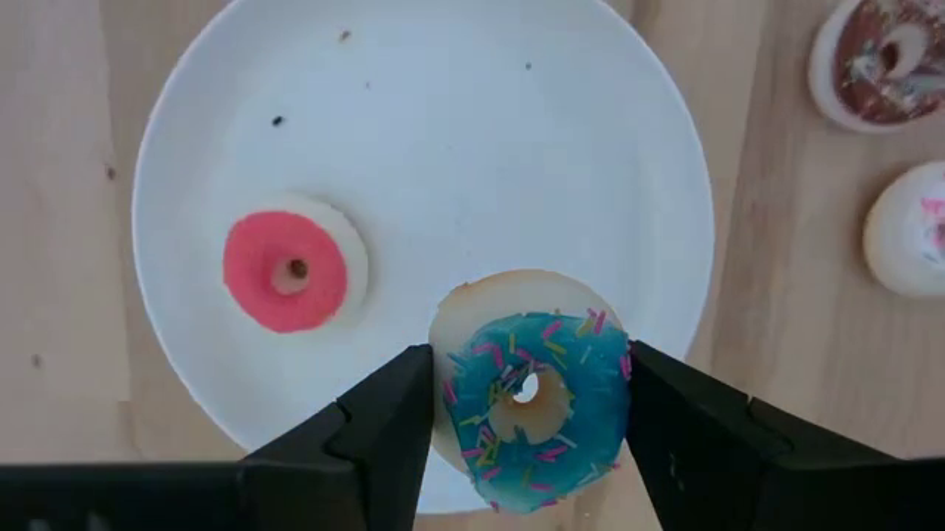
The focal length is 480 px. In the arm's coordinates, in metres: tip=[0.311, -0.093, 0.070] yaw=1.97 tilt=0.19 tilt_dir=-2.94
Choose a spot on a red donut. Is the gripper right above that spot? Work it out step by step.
Red donut: pixel (284, 258)
Spot straight below the gripper: (520, 353)
Offset right in the image ≈ -0.072 m
Offset up in the image ≈ 0.015 m
Image right, in the arm's axes = (cos(yaw), sin(yaw)) = (cos(1.97), sin(1.97)) = (-0.389, 0.921)
Image up, in the arm's axes = (-sin(yaw), cos(yaw)) = (-0.921, -0.389)
Move = offset right × image right + offset up × image up = -0.072 × (-0.389, 0.921) + 0.015 × (-0.921, -0.389) = (0.014, -0.072) m
Goal = tip + move = (0.311, -0.093) + (0.014, -0.072) = (0.325, -0.165) m
Distance to move = √(0.014² + (-0.072)²) = 0.073 m
Lined up (within 0.02 m)? 0.073 ≥ 0.02, so no
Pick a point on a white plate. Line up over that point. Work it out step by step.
White plate: pixel (488, 127)
Spot straight below the gripper: (520, 353)
Offset right in the image ≈ -0.002 m
Offset up in the image ≈ 0.059 m
Image right, in the arm's axes = (cos(yaw), sin(yaw)) = (cos(1.97), sin(1.97)) = (-0.389, 0.921)
Image up, in the arm's axes = (-sin(yaw), cos(yaw)) = (-0.921, -0.389)
Move = offset right × image right + offset up × image up = -0.002 × (-0.389, 0.921) + 0.059 × (-0.921, -0.389) = (-0.054, -0.025) m
Goal = tip + move = (0.311, -0.093) + (-0.054, -0.025) = (0.257, -0.118) m
Distance to move = √((-0.054)² + (-0.025)²) = 0.060 m
Lined up already (within 0.02 m)? 0.060 ≥ 0.02, so no
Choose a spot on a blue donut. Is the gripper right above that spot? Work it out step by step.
Blue donut: pixel (526, 474)
Spot straight below the gripper: (520, 353)
Offset right in the image ≈ 0.000 m
Offset up in the image ≈ -0.021 m
Image right, in the arm's axes = (cos(yaw), sin(yaw)) = (cos(1.97), sin(1.97)) = (-0.389, 0.921)
Image up, in the arm's axes = (-sin(yaw), cos(yaw)) = (-0.921, -0.389)
Move = offset right × image right + offset up × image up = 0.000 × (-0.389, 0.921) + (-0.021) × (-0.921, -0.389) = (0.019, 0.008) m
Goal = tip + move = (0.311, -0.093) + (0.019, 0.008) = (0.330, -0.085) m
Distance to move = √(0.019² + 0.008²) = 0.021 m
Lined up (within 0.02 m)? 0.021 ≥ 0.02, so no
